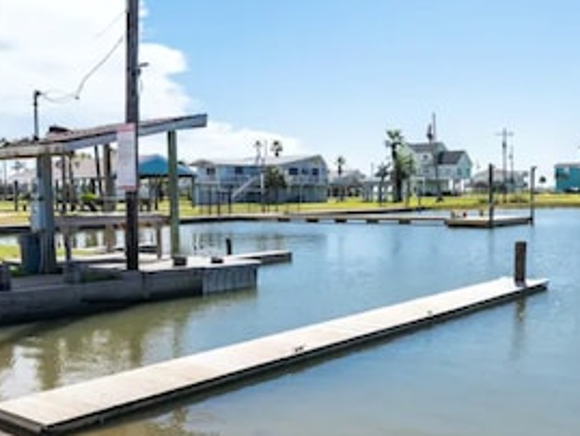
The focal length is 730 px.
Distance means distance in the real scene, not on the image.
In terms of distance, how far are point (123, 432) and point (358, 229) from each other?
4345 cm

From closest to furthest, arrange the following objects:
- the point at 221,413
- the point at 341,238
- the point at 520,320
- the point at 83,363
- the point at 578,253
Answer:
1. the point at 221,413
2. the point at 83,363
3. the point at 520,320
4. the point at 578,253
5. the point at 341,238

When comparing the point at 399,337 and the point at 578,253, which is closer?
the point at 399,337

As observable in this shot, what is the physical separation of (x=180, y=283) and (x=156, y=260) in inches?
117

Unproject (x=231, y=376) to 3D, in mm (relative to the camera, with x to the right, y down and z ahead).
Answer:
(-865, 2402, 11023)

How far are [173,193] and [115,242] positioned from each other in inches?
652

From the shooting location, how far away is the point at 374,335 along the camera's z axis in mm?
14069

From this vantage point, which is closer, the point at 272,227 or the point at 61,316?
the point at 61,316

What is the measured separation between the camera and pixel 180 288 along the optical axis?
20.1 m

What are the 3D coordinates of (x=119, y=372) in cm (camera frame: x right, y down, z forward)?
(-274, 251, 1192)

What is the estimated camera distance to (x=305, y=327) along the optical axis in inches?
608

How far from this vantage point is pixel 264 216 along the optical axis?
205 ft

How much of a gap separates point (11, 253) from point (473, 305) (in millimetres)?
16837

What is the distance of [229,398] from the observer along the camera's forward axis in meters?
10.4

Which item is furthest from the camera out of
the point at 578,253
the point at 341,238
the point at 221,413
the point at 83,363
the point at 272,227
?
the point at 272,227

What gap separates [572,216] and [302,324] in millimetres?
54408

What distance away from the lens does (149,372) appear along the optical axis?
11.0 meters

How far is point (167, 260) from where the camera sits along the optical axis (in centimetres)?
2288

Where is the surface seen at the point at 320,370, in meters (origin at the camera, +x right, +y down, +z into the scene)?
(0.51, 2.53, 12.01)

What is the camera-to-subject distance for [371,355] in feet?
42.9

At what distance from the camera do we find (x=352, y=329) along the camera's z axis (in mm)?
14281

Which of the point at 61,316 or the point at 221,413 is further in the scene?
the point at 61,316

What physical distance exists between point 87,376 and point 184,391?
7.35ft
